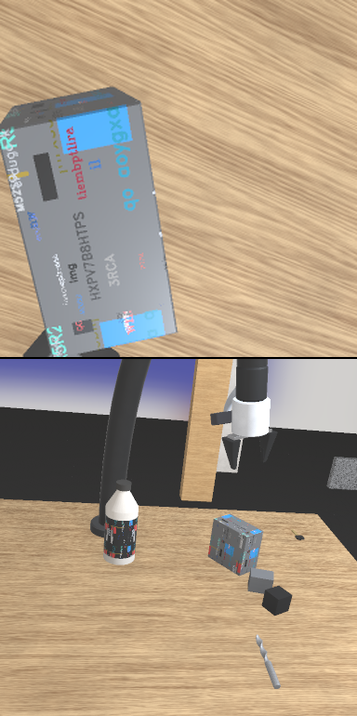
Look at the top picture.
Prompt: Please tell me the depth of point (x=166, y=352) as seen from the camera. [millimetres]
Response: Somewhere near 327 mm.

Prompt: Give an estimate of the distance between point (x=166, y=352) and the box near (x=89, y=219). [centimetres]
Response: My estimate is 15.8 cm.

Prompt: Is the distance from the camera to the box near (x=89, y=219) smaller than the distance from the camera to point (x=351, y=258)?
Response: yes

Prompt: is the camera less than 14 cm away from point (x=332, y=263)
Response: no

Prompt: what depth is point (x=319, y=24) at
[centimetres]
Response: Point (x=319, y=24) sits about 30.3 cm away.

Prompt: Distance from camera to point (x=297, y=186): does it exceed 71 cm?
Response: no

